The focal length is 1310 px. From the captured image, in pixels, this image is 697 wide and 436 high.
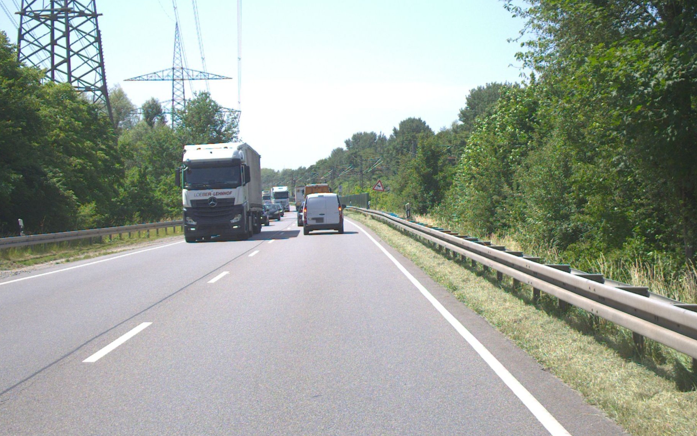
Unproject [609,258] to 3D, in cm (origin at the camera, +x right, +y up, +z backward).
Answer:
(509, -79, -2560)

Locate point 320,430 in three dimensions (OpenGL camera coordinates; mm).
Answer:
(-183, -1401, -8728)

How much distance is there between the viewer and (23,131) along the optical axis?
175ft

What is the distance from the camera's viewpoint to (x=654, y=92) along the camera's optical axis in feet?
60.8

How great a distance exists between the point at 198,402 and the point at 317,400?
0.90 metres

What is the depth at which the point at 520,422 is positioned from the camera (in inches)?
355

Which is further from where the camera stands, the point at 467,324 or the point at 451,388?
the point at 467,324

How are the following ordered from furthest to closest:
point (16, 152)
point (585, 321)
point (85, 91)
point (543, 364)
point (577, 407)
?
point (85, 91) > point (16, 152) > point (585, 321) > point (543, 364) > point (577, 407)

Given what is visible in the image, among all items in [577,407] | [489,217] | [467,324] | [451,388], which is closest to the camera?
[577,407]

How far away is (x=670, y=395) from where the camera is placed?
951 cm

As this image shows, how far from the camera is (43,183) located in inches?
2294

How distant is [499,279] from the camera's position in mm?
21902

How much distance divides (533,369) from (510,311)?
16.5ft

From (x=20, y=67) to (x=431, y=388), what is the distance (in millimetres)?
57658

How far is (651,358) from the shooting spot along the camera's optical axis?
1170 centimetres

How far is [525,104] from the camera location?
41.1 metres

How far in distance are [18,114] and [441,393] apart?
5407cm

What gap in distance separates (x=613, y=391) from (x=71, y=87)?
6828 cm

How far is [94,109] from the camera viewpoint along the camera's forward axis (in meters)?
78.5

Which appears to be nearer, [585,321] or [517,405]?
[517,405]

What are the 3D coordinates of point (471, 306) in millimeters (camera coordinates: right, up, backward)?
(1726, -1237, -18405)

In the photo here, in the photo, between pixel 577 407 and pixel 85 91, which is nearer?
pixel 577 407

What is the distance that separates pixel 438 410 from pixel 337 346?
13.4 feet
